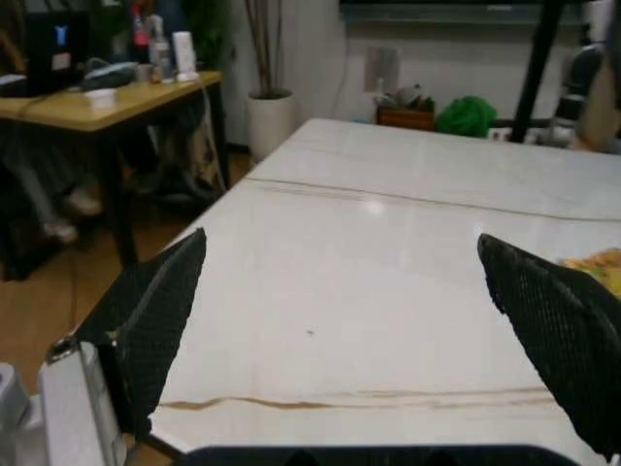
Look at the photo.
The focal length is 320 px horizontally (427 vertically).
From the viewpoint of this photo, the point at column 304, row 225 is 51.4 centimeters away.
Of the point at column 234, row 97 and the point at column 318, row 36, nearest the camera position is the point at column 318, row 36.
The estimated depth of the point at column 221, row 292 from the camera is 40.1 centimeters.
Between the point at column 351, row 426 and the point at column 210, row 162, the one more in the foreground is the point at column 351, row 426.
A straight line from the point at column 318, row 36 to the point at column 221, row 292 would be 235.9 centimeters long.
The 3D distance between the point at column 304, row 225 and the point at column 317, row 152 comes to 26.7 centimeters.
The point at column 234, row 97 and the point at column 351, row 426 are 292.5 centimeters apart.
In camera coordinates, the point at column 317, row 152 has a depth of 74.4 centimeters.
